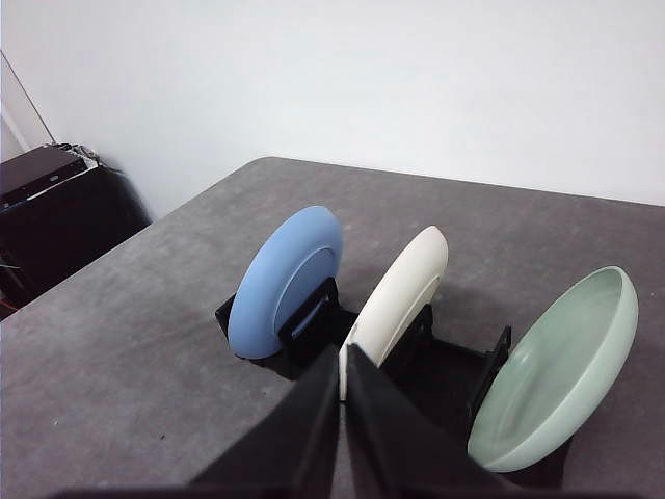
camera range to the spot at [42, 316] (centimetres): 79.4
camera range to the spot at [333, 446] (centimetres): 10.4
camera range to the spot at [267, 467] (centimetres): 7.1
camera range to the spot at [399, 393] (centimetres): 9.6
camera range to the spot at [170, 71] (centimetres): 118.8
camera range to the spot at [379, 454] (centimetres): 7.5
